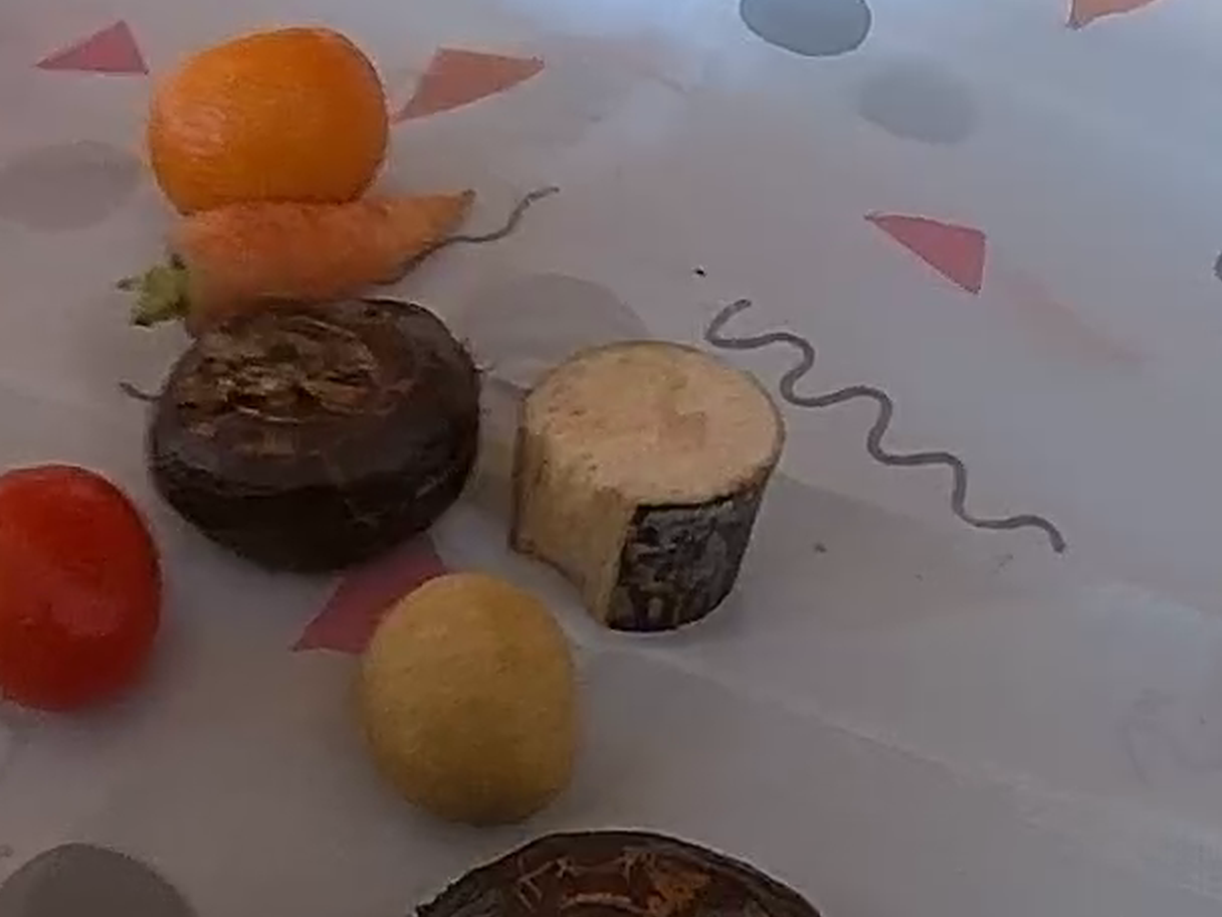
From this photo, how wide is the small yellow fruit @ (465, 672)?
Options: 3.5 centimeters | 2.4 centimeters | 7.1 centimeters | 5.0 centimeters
2.4 centimeters
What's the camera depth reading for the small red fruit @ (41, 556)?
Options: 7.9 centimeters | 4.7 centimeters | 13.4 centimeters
13.4 centimeters
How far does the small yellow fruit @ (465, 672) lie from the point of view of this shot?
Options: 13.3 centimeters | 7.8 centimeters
13.3 centimeters
